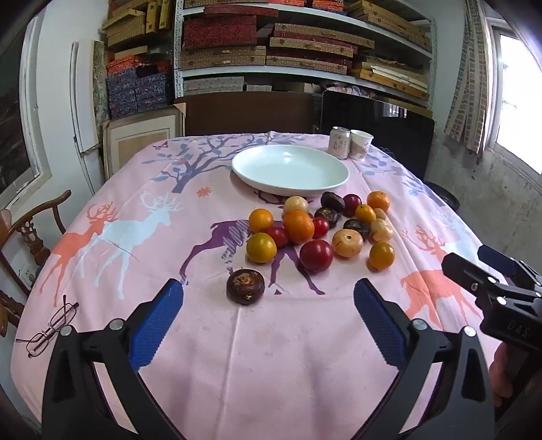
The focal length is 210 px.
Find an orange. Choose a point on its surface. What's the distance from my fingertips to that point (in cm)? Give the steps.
Where the fingertips would meet: at (267, 277), depth ≈ 13.1 cm
Orange: at (298, 223), depth ≈ 27.5 cm
Forward = object depth − fingertip depth = 27.5 − 13.1 = 14.4 cm
Right of the fingertips ≈ 4.1 cm
Down from the fingertips ≈ -3.4 cm
Straight-line distance = √(forward² + right² + down²) = √(14.4² + 4.1² + (-3.4)²) = 15.4 cm
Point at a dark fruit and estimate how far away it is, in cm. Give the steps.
Position in the image: (245, 284)
Opposite edges: (226, 285), (264, 288)
Size in the image = √((264 − 226)² + (288 − 285)²) = 38 px
True size ≈ 4.0 cm
Depth = focal length × true size / size in the image = 210 × 4.0 / 38 = 22.1 cm
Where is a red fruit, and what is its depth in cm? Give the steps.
Position in the image: (317, 253)
Opposite edges: (299, 257), (332, 254)
Size in the image = √((332 − 299)² + (257 − 254)²) = 33 px
True size ≈ 4.0 cm
Depth = focal length × true size / size in the image = 210 × 4.0 / 33 = 25.5 cm
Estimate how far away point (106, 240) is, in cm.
25.9
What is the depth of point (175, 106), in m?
1.062
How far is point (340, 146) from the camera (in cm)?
55.6
